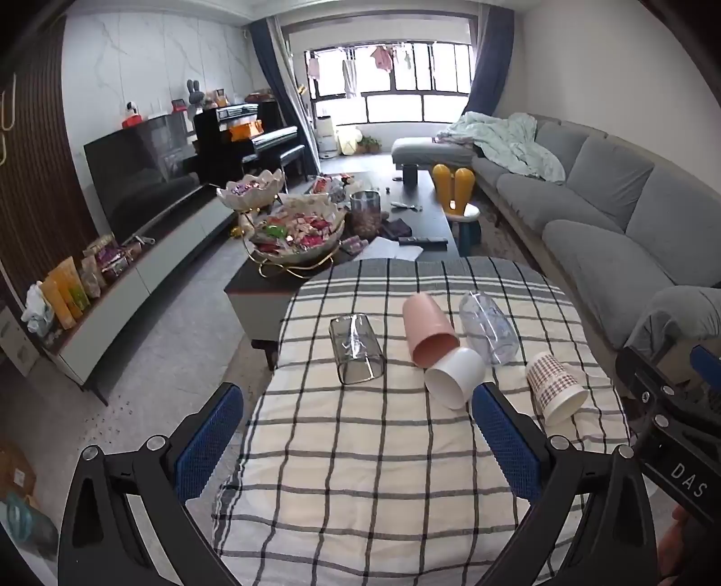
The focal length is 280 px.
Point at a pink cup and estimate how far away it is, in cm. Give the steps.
Position in the image: (426, 324)
Opposite edges: (406, 339), (445, 315)
Size in pixels = √((445 - 406)² + (339 - 315)²) = 46 px
Real size ≈ 6.8 cm
Depth = focal length · real size / size in pixels = 280 · 6.8 / 46 = 41.4 cm
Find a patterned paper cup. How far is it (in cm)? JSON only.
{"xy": [559, 393], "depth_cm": 27.2}
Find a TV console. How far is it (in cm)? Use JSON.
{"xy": [201, 216], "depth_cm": 164.7}
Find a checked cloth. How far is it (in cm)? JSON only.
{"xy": [369, 483], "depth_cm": 28.3}
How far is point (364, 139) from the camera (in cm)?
408.2
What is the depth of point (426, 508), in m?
0.249
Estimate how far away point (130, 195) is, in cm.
124.6
